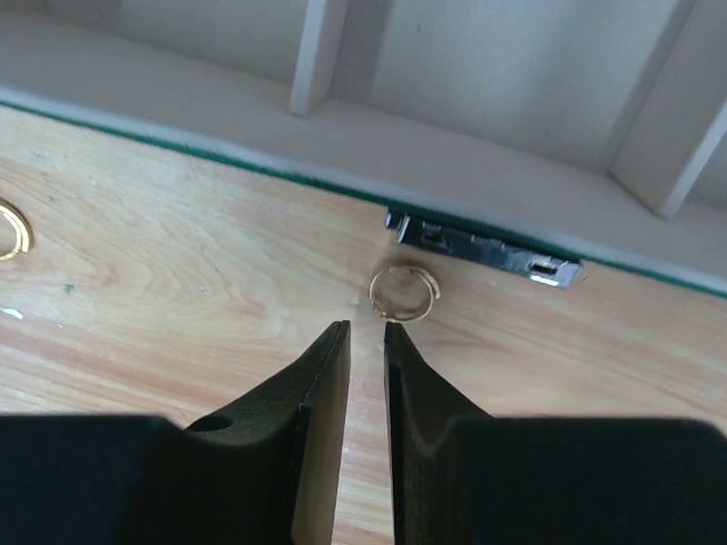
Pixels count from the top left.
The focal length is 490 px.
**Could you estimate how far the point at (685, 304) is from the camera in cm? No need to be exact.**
15 cm

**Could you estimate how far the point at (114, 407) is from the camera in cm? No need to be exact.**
19 cm

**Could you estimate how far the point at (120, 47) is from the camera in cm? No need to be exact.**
11 cm

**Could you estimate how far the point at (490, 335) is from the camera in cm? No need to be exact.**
16 cm

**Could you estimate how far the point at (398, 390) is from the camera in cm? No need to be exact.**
9 cm

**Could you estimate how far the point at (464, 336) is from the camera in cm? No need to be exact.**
16 cm

